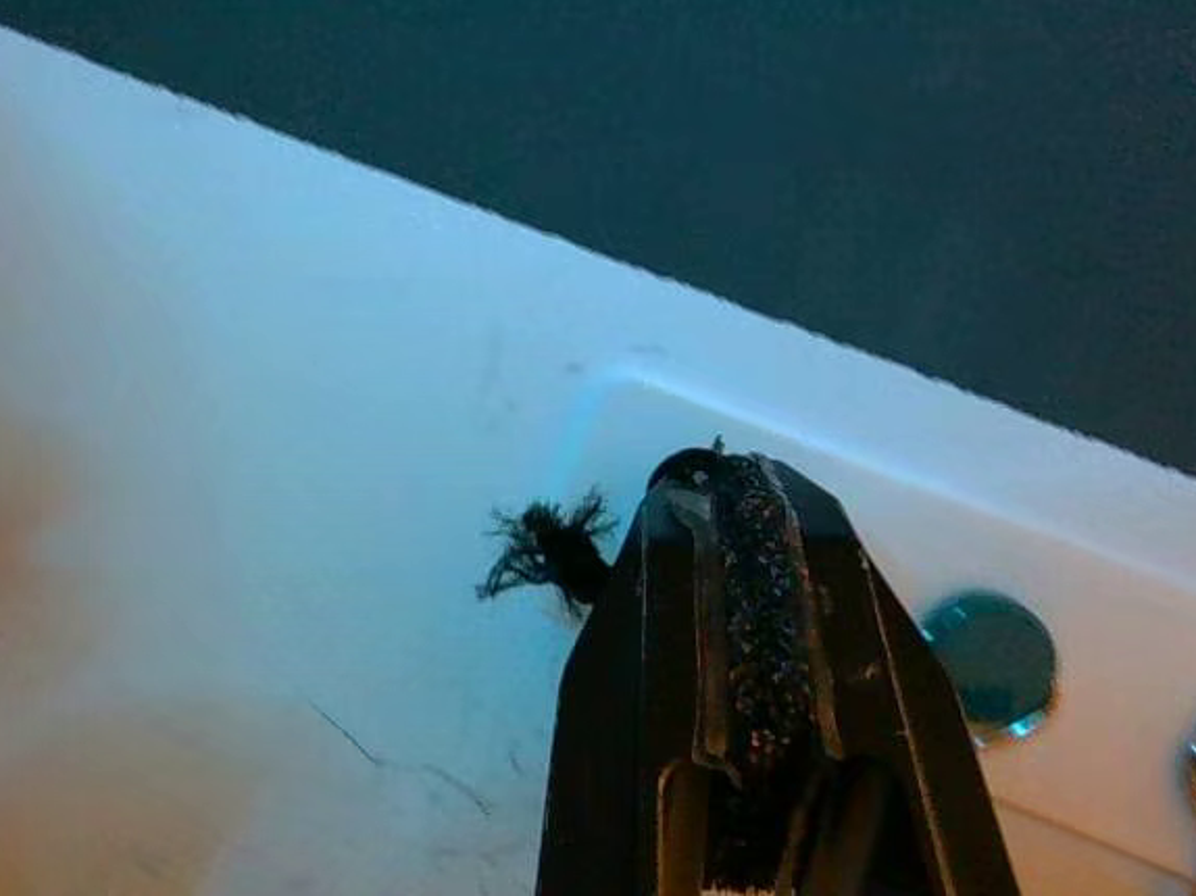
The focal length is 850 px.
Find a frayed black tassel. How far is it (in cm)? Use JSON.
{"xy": [546, 546], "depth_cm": 13.2}
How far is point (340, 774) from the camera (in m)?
0.131
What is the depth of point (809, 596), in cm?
7.5
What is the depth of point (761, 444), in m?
0.134
